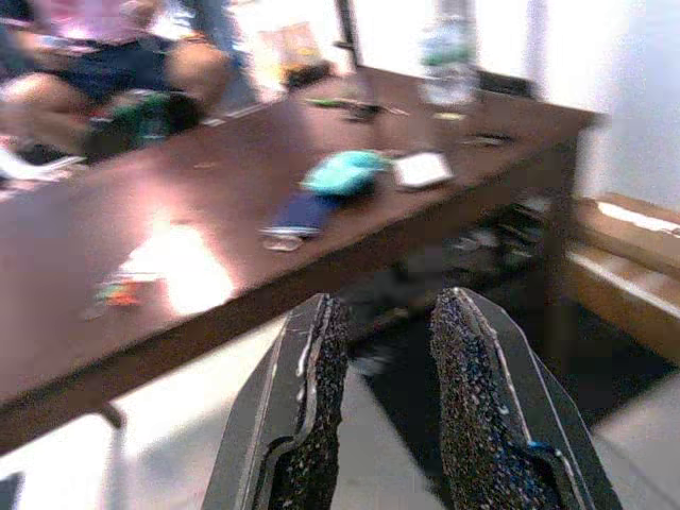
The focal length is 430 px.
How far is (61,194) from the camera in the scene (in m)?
0.885

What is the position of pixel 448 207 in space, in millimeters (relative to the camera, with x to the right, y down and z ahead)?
(124, -52, 506)

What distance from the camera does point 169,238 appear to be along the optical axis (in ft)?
1.895

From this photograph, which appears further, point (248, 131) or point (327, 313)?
point (248, 131)

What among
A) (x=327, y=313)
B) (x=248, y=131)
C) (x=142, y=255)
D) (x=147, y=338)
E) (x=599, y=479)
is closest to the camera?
(x=599, y=479)

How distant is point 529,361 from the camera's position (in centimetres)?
7.7

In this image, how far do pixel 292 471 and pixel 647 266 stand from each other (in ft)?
3.879

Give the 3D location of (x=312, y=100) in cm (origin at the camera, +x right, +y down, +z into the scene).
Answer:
(-6.5, -33.3, 95.1)

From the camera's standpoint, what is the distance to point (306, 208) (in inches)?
21.39

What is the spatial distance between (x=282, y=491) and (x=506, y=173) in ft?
1.692

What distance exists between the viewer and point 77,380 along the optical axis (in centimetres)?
42.0

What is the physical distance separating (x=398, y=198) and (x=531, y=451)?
1.502ft

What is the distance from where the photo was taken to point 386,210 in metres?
0.496

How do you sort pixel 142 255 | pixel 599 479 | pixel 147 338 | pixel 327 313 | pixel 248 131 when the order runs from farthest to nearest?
pixel 248 131, pixel 142 255, pixel 147 338, pixel 327 313, pixel 599 479

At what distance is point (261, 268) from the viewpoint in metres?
0.467

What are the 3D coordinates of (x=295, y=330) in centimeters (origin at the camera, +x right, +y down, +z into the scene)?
(-1.0, 1.6, 8.9)

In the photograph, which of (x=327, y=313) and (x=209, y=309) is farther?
(x=209, y=309)

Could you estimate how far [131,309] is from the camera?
0.467m

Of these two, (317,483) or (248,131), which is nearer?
(317,483)

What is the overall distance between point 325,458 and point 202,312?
39.1 centimetres

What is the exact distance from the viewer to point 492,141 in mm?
562

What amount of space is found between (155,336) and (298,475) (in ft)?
1.331
